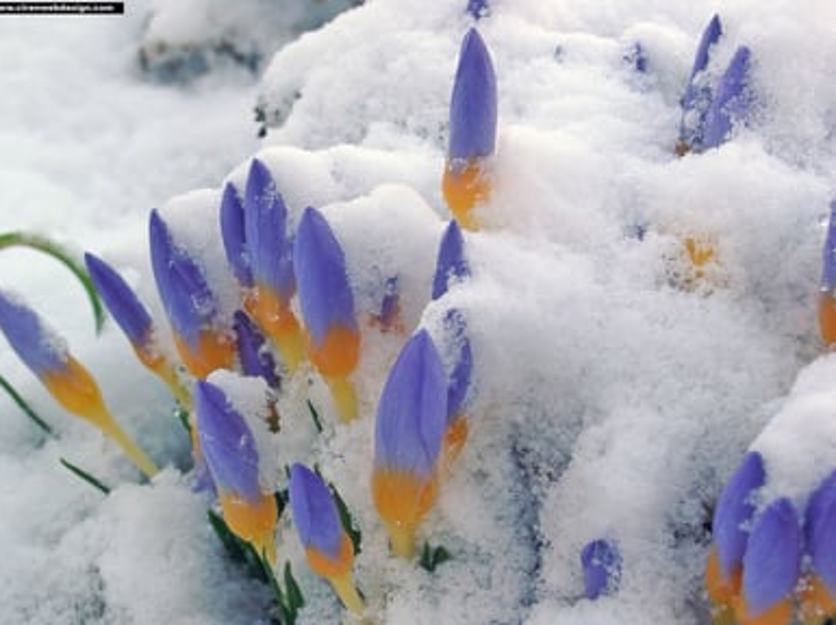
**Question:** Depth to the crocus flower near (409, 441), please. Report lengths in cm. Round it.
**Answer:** 31 cm

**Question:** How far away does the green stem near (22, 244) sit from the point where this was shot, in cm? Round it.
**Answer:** 42 cm

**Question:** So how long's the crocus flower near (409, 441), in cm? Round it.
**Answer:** 4 cm

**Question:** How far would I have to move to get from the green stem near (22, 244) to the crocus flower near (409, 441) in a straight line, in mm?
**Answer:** 152 mm

